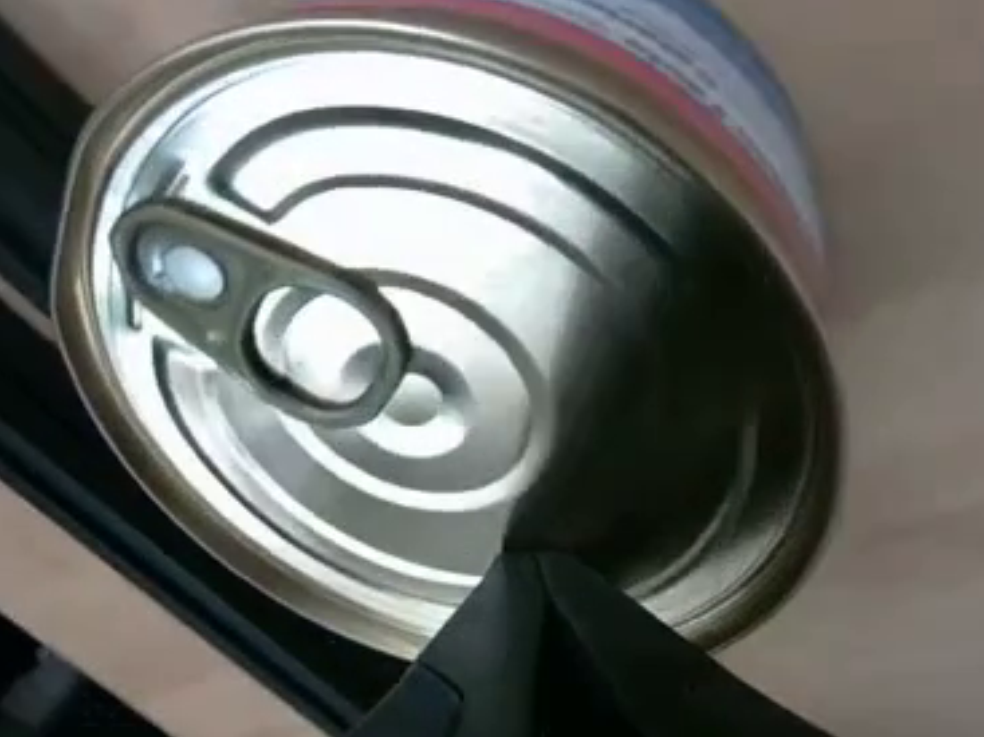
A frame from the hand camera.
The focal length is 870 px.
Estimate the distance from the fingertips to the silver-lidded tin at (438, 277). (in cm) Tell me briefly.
Distance from the fingertips to the silver-lidded tin: 4.3 centimeters.
